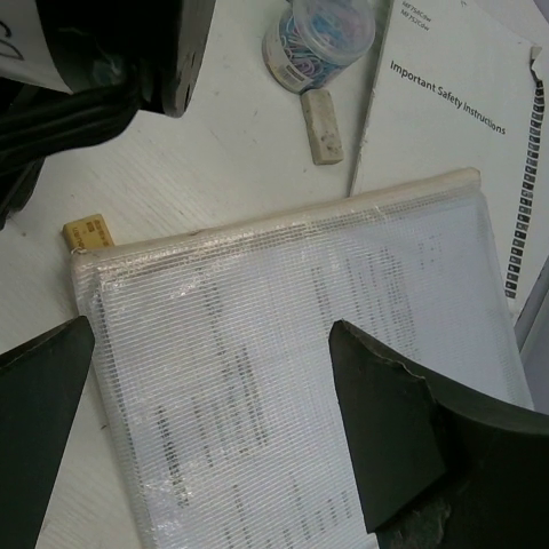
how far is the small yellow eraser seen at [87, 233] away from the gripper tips Around 12.7 centimeters, I'd say.
